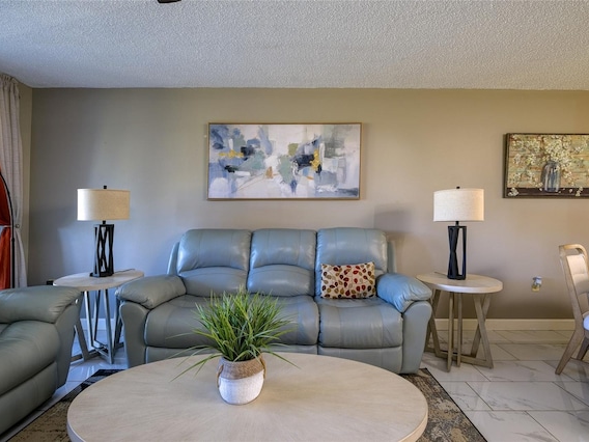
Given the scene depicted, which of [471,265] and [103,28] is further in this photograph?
[471,265]

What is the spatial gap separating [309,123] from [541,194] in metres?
2.35

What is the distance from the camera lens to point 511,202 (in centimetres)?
323

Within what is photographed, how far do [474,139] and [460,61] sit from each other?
2.83ft

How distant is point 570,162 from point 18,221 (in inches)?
201

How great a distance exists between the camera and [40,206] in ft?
10.7

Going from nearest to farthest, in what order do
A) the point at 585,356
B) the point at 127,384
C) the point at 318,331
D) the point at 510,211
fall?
the point at 127,384 < the point at 318,331 < the point at 585,356 < the point at 510,211

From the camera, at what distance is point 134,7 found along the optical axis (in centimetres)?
203

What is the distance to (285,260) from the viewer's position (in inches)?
111

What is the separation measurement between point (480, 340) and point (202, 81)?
11.0 feet

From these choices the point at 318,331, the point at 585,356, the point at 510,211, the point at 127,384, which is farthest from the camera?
the point at 510,211

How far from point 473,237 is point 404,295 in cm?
148

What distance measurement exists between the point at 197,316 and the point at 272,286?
68 cm

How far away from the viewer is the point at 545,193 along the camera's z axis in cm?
319

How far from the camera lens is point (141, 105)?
3259 millimetres

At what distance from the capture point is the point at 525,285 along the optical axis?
3.24 meters

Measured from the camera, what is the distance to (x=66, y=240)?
3.27 metres

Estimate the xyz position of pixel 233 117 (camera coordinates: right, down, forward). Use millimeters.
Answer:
(-588, -1003, 3248)

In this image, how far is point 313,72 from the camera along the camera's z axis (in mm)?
2887

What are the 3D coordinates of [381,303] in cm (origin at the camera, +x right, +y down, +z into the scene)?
(63, 60, 240)

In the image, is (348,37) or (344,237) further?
(344,237)

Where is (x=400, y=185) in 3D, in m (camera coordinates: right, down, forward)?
(1.04, -0.35, 3.25)

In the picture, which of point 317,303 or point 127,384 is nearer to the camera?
point 127,384
